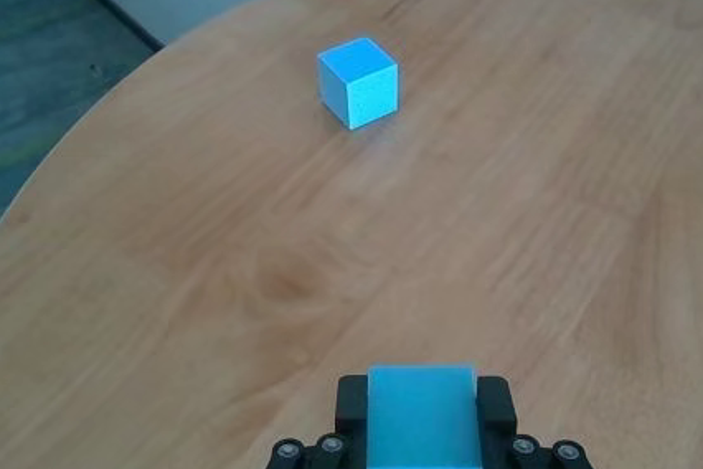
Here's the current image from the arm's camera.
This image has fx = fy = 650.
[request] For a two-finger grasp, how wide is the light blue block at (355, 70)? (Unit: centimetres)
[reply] 4.3 cm
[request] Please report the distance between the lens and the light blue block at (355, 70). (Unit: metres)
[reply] 0.325 m
